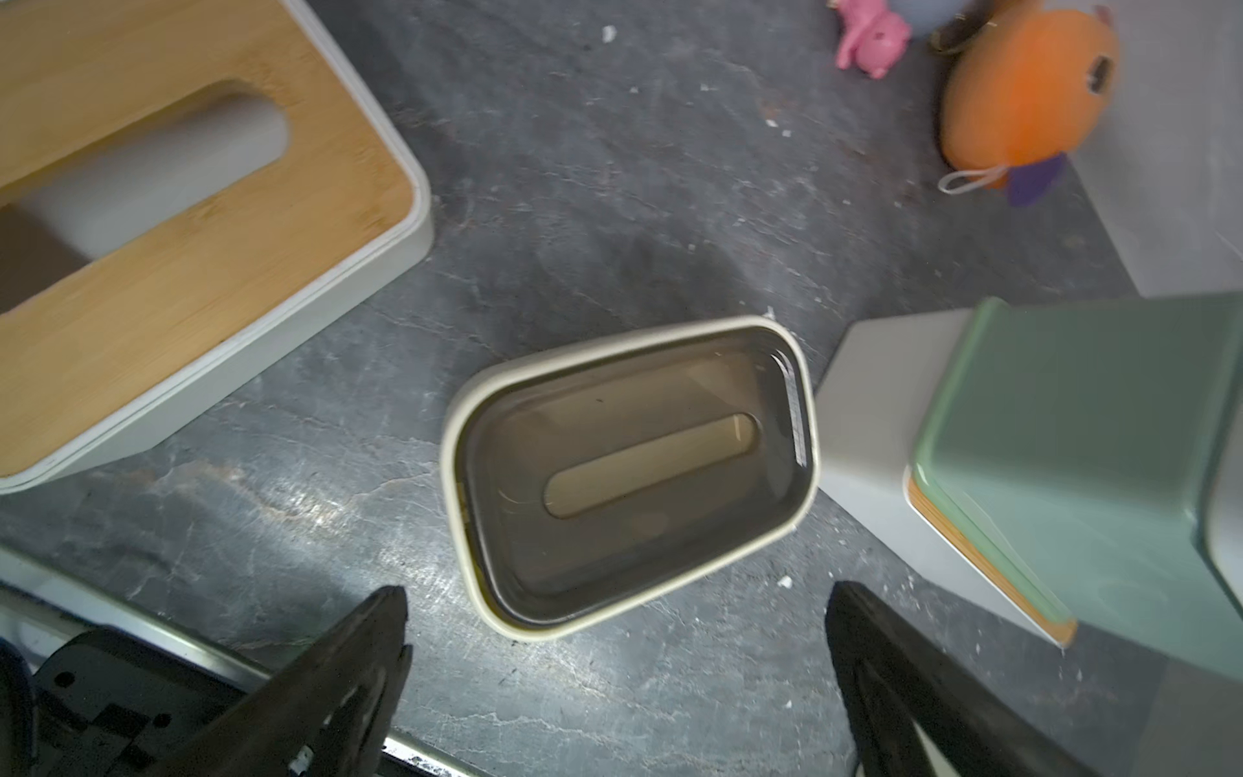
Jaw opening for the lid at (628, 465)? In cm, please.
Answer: 10.8
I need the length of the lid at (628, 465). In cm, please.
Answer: 18.9
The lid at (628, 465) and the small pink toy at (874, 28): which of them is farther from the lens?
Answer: small pink toy
